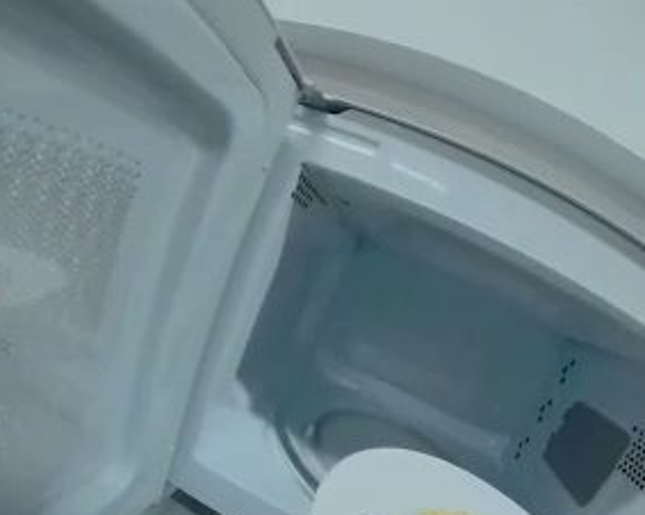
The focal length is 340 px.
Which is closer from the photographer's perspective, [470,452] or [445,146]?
[445,146]

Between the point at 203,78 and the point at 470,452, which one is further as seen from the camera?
the point at 470,452

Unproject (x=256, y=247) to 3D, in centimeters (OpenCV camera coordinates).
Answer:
(-3.3, -0.6, 17.5)

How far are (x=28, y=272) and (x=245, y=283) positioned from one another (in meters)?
0.11

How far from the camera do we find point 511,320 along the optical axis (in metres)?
0.38

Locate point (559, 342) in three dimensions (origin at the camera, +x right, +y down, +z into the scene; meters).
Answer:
(0.287, 0.089, 0.357)

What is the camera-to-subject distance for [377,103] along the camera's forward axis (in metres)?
0.17

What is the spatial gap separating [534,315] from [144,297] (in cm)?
38.7

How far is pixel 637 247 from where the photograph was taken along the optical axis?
0.13 m

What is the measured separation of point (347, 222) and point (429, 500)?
0.24m

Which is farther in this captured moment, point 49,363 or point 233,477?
point 233,477

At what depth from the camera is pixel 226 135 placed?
0.13 meters

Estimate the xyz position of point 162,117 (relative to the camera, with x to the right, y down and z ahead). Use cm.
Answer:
(-4.7, -4.4, 10.0)

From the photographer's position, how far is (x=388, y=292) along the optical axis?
421 mm

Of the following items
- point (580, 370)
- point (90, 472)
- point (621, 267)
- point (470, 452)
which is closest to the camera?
point (90, 472)

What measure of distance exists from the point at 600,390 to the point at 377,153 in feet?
0.97

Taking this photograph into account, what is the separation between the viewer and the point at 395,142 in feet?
0.54

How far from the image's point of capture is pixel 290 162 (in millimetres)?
175

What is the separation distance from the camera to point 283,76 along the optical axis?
0.14m

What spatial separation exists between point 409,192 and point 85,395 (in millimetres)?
158

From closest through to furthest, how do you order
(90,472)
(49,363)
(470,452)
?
1. (49,363)
2. (90,472)
3. (470,452)

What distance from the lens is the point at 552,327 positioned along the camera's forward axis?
34.1cm

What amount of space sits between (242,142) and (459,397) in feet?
1.30
